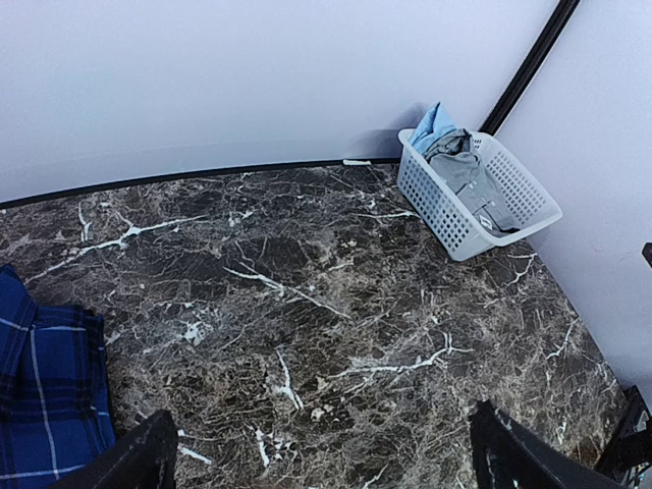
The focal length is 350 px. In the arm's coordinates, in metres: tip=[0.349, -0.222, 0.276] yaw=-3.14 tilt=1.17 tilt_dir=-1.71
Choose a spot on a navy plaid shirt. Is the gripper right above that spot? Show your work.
Navy plaid shirt: at (55, 418)
Spot straight below the gripper: (238, 475)
Gap right in the picture ≈ -0.166 m
Gap up in the picture ≈ 0.011 m
Picture right, in the arm's axes = (cos(yaw), sin(yaw)) = (cos(-3.14), sin(-3.14)) = (-1.000, -0.002)
Picture up, in the arm's axes = (-sin(yaw), cos(yaw)) = (0.002, -1.000)
Move = gap right × picture right + gap up × picture up = -0.166 × (-1.000, -0.002) + 0.011 × (0.002, -1.000) = (0.166, -0.011) m
Target = tip + move = (0.349, -0.222) + (0.166, -0.011) = (0.515, -0.233) m
Length of the move = √(0.166² + (-0.011)²) = 0.166 m
Lined up (within 0.02 m)? 0.166 ≥ 0.02, so no
